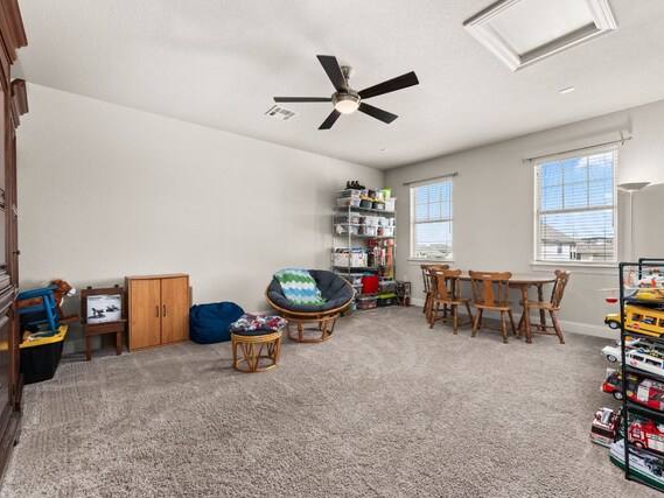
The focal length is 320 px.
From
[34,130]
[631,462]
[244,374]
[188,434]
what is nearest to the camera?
[631,462]

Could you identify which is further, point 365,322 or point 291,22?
point 365,322

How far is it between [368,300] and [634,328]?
14.1 ft

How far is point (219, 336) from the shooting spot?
12.3ft

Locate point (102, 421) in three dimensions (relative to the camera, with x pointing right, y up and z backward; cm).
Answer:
(-146, -110, -209)

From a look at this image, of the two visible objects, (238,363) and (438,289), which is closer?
(238,363)

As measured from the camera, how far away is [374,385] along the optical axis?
2.57 m

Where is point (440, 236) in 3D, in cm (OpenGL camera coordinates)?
(199, 23, -583)

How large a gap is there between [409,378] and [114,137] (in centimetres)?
408

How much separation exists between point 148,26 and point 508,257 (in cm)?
501

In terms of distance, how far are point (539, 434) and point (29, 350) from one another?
3769mm

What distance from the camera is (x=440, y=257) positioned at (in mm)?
5809

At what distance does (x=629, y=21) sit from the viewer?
226 centimetres

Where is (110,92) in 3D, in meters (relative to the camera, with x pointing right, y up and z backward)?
(-2.33, 1.64, -3.46)

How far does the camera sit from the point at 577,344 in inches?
140

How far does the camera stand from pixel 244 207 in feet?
15.8

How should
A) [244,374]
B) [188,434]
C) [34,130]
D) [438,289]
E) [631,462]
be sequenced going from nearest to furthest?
[631,462], [188,434], [244,374], [34,130], [438,289]

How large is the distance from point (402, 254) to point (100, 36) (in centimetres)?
538

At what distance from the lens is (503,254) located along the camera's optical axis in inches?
191

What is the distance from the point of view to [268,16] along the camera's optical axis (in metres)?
2.30

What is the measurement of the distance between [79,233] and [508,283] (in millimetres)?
4848

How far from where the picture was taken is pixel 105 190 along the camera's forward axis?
12.2 ft

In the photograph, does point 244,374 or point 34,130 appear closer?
point 244,374
